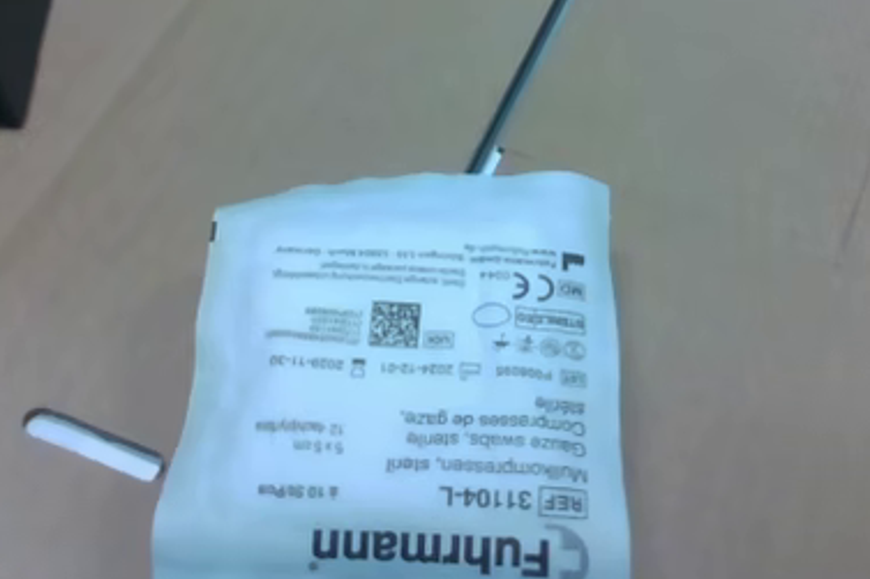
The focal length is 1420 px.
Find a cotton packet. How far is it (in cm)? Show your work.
Pixel: (393, 476)
Edge pixels: (185, 420), (619, 420)
Span in pixels = 619 - 185 = 434 px
True span ≈ 6.9 cm
Depth = focal length * true span / span in pixels = 1420 * 6.9 / 434 = 22.6 cm
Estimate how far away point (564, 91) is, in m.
0.306
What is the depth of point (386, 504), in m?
0.217
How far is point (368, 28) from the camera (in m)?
0.316
